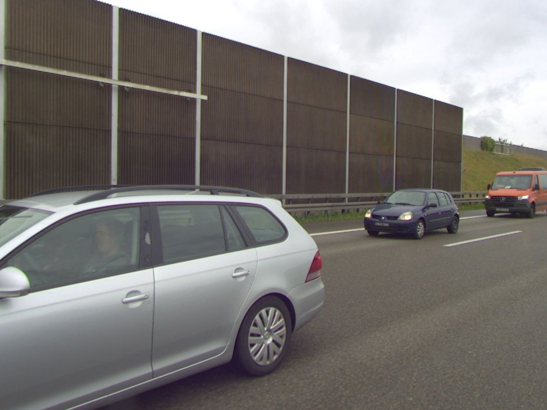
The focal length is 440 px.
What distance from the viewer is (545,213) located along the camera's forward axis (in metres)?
25.2

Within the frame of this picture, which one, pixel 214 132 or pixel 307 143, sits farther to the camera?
pixel 307 143

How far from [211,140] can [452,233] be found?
8.93 metres

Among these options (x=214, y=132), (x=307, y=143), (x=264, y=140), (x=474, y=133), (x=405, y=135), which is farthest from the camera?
(x=474, y=133)

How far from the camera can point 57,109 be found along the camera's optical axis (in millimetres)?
12590

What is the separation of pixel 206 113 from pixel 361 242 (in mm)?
8185

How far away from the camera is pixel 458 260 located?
9215 mm

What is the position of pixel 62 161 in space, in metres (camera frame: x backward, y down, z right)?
(-12.80, -1.25, -6.43)

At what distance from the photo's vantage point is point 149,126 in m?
15.0

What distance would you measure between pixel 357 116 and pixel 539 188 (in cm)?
933

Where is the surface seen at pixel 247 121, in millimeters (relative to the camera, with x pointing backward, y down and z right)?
(-18359, -3346, -1090)

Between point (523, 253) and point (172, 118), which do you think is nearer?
point (523, 253)

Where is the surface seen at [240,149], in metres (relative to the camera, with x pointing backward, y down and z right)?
(-18.16, -2.19, -1.39)

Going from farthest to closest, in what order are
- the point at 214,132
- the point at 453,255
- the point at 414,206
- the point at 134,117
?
the point at 214,132
the point at 134,117
the point at 414,206
the point at 453,255

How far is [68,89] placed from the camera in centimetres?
1283

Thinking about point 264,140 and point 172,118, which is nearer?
point 172,118

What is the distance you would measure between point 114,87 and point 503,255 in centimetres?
1179

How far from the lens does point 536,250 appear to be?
1078 centimetres

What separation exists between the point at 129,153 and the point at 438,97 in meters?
23.8

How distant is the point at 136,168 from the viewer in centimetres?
1472

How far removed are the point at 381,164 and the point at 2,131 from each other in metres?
20.1

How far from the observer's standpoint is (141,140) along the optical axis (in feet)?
48.6

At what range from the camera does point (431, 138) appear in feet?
101
